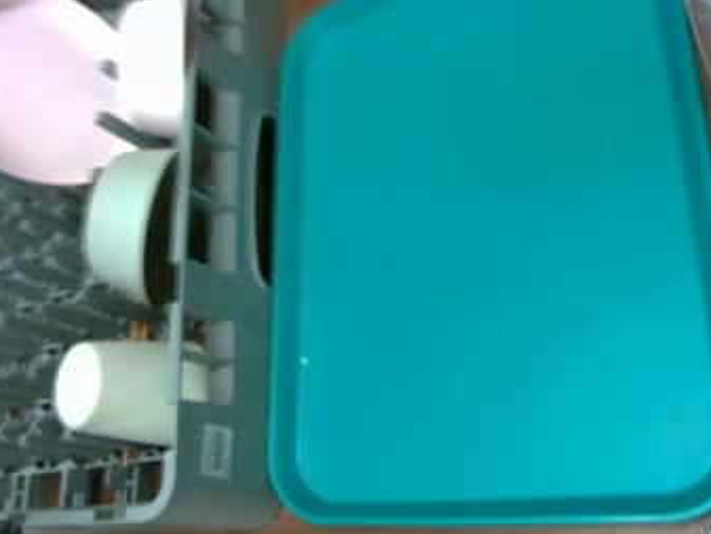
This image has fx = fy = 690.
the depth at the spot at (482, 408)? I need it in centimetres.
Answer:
41.8 cm
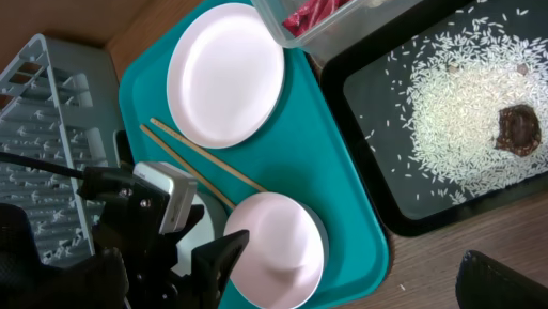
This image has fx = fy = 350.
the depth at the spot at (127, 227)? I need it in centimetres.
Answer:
25.2 cm
